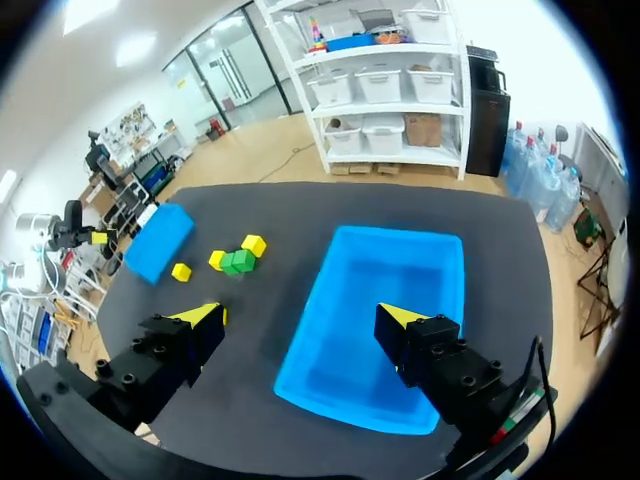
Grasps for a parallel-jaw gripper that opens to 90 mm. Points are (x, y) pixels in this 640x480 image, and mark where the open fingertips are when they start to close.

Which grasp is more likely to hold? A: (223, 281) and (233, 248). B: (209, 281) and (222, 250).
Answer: A

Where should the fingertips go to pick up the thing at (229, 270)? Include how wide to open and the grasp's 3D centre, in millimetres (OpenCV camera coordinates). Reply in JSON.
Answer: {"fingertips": [[225, 282], [235, 248]], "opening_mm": 78, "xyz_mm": [-152, 63, 399]}

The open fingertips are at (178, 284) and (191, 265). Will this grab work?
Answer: Yes

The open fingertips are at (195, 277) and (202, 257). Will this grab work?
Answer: No

